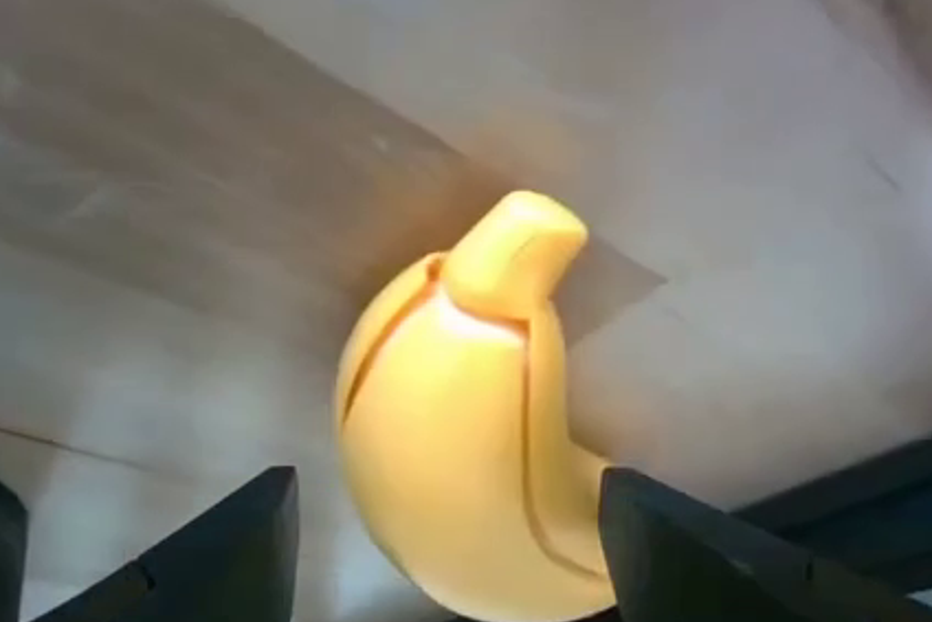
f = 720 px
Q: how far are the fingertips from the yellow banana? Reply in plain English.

The yellow banana is located 0.014 metres from the end effector's fingertips.

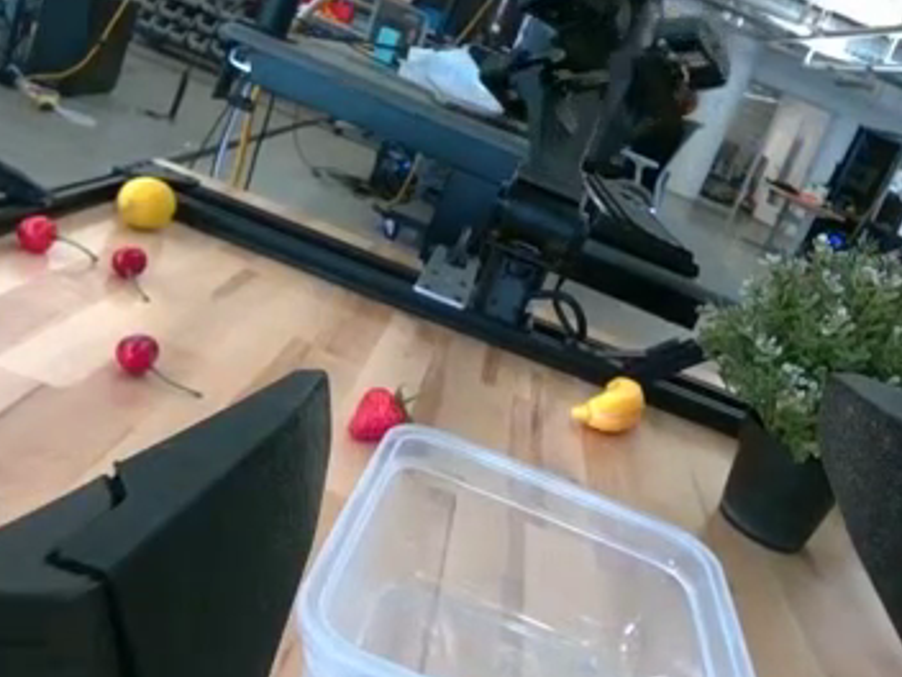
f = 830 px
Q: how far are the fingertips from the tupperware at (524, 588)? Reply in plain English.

The tupperware at (524, 588) is located 0.328 metres from the end effector's fingertips.

